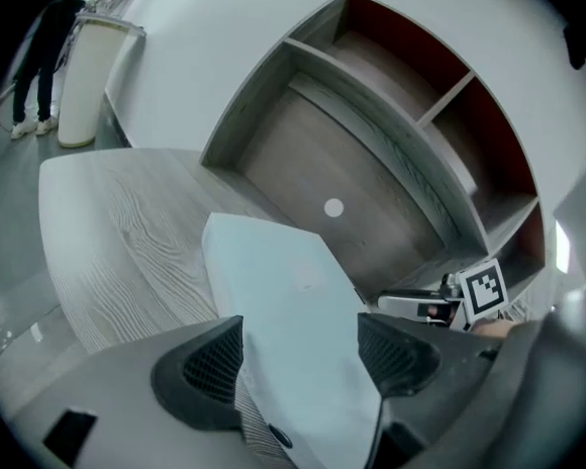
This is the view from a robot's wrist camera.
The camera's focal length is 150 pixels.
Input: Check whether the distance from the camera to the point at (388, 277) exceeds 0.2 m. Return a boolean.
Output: true
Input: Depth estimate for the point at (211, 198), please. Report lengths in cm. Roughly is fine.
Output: 28 cm from the camera.
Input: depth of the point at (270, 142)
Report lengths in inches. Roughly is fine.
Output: Somewhere near 15 in.
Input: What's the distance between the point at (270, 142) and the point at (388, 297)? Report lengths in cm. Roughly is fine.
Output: About 45 cm, straight-line.
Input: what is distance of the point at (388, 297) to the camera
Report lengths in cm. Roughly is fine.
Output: 20 cm.
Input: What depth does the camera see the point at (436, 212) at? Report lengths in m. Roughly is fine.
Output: Somewhere near 0.30 m.
